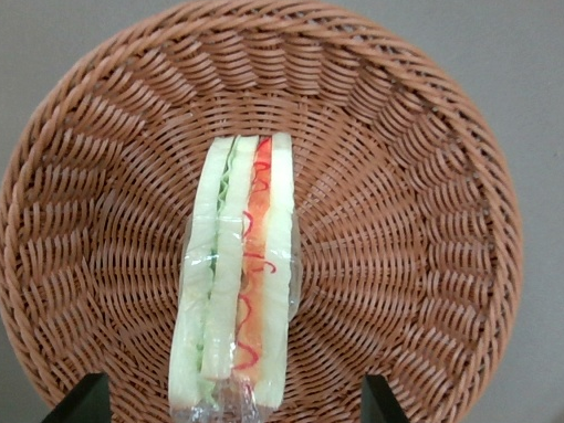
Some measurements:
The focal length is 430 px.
| fingertips to the basket at (x=434, y=250) along approach axis | 113 mm |
| forward gripper travel left to the sandwich at (x=238, y=277) | 34 mm |
| pre-approach gripper alignment for the basket at (x=434, y=250) | 116 mm to the right; 30 mm up |
| the sandwich at (x=238, y=277) vertical alignment error from the tool axis, hand camera | 32 mm up |
| fingertip-to-sandwich at (x=238, y=277) lateral offset | 2 mm to the left |
